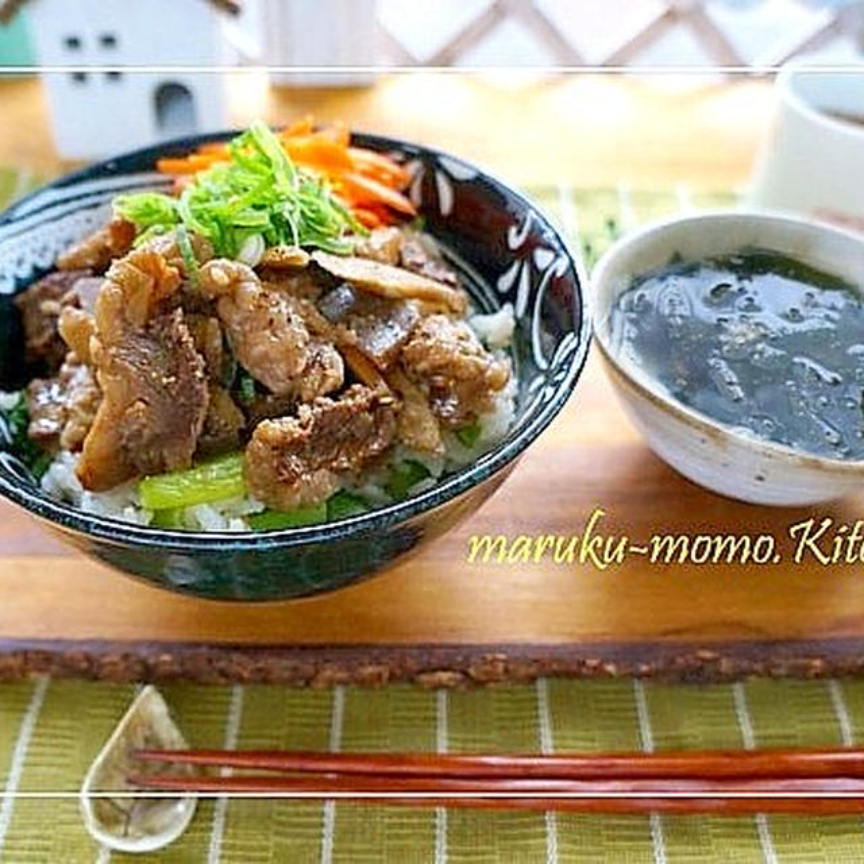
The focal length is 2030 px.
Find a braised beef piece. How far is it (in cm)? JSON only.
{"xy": [142, 377], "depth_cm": 49.4}
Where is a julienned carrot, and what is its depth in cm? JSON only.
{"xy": [324, 158], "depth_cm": 59.7}
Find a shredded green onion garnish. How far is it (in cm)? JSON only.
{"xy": [249, 201], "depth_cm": 52.5}
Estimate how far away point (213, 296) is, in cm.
50.8
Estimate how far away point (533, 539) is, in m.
0.550
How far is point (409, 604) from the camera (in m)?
0.531
